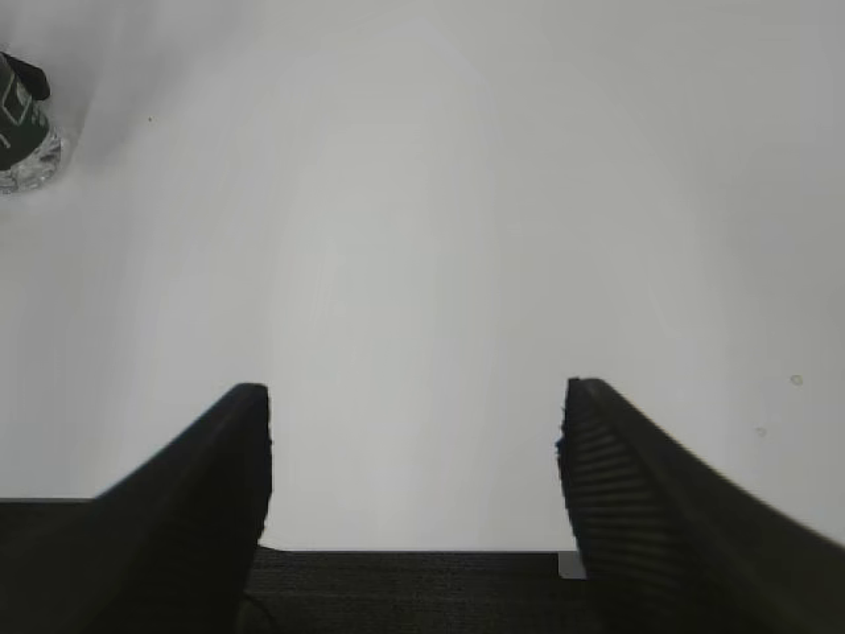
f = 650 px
To bring the tool in line with the bottle @ [31, 141], nudge it left.
Along the gripper's pointing direction, the bottle @ [31, 141] lies ahead of the fingertips by 0.29 metres.
